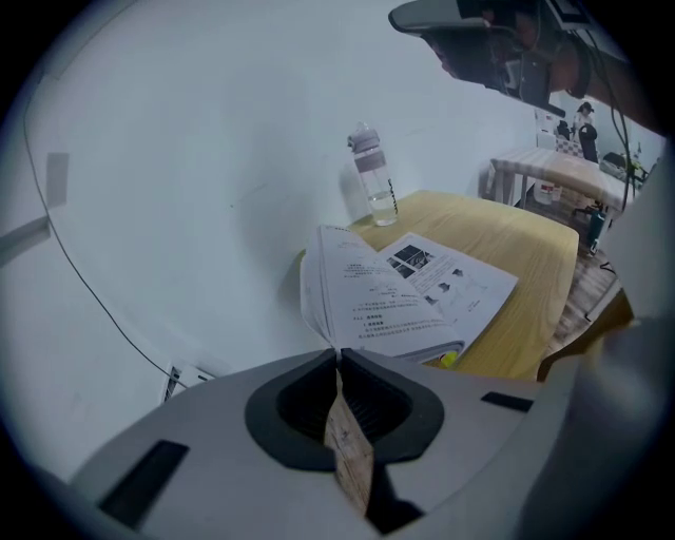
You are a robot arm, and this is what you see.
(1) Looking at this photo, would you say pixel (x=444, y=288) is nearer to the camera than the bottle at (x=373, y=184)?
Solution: Yes.
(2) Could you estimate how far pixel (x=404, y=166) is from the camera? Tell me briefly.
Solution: The distance between the lens and pixel (x=404, y=166) is 57.3 cm.
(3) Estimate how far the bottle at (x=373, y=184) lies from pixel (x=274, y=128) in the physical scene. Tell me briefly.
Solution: The estimated distance from the bottle at (x=373, y=184) to pixel (x=274, y=128) is 34.9 cm.
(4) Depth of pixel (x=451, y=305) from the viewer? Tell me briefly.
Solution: The camera sees pixel (x=451, y=305) at a depth of 21.1 cm.
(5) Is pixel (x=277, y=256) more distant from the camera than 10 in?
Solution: Yes.
